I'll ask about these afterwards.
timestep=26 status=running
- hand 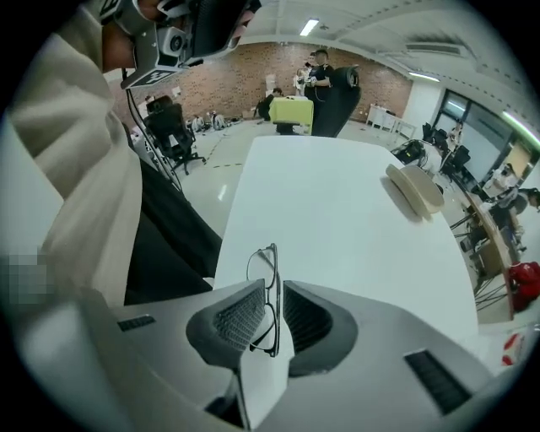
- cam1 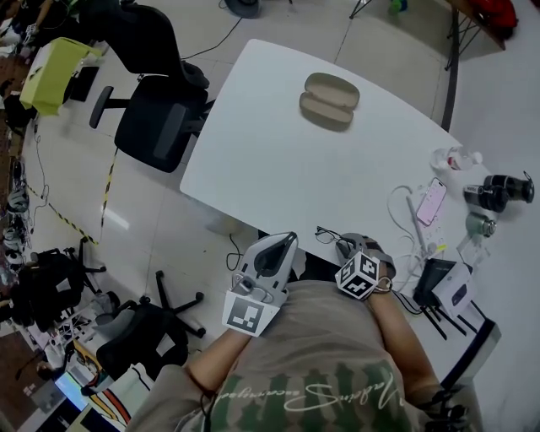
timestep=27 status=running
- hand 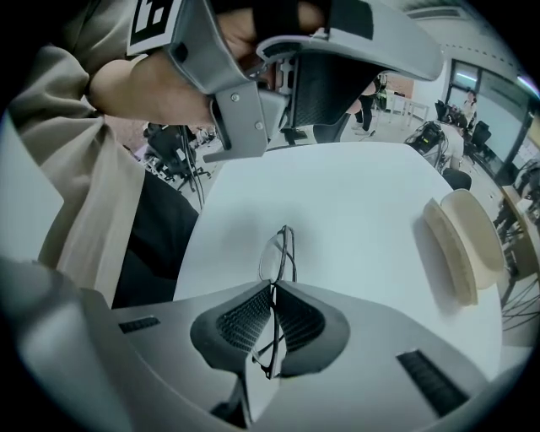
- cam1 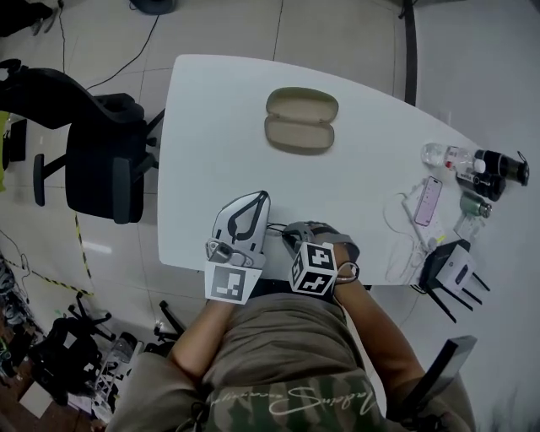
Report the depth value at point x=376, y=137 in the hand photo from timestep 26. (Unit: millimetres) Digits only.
2652

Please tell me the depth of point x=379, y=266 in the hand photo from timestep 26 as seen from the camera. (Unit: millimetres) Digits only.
165

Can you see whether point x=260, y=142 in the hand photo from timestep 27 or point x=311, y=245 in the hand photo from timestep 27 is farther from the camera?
point x=311, y=245 in the hand photo from timestep 27

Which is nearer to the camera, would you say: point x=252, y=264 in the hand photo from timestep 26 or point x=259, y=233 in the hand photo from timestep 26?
point x=252, y=264 in the hand photo from timestep 26

